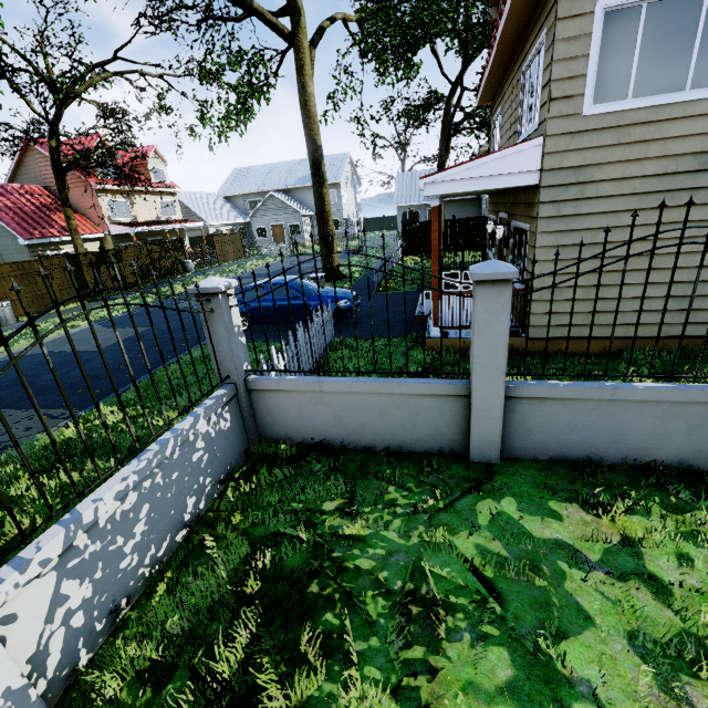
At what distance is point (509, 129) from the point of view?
8992 millimetres

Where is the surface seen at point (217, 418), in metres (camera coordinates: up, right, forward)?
(-0.81, -1.71, 4.42)

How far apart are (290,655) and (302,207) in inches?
1628

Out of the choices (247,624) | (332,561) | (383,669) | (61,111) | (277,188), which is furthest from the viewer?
(277,188)

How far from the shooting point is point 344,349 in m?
8.46

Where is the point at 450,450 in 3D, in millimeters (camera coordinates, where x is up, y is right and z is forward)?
(-1240, 1240, 4535)

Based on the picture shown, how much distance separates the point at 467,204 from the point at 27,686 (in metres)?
33.2

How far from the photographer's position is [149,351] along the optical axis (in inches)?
413

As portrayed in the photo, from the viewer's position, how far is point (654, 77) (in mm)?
5285

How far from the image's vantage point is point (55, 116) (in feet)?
59.2

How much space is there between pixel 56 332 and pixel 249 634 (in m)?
15.2

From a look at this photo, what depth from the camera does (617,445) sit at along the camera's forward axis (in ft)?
13.1

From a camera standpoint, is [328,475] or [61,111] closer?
[328,475]

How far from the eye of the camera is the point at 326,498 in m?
4.11

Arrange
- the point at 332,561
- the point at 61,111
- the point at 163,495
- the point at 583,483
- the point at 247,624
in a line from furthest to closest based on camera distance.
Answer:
the point at 61,111 → the point at 583,483 → the point at 163,495 → the point at 332,561 → the point at 247,624

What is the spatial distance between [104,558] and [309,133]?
16504 mm

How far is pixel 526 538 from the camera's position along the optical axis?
131 inches

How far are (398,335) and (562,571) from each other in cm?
650

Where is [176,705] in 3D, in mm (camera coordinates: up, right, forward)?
(-2353, -1189, 2371)

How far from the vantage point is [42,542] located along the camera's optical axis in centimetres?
253

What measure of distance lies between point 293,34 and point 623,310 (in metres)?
15.9

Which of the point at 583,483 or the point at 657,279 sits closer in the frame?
the point at 583,483
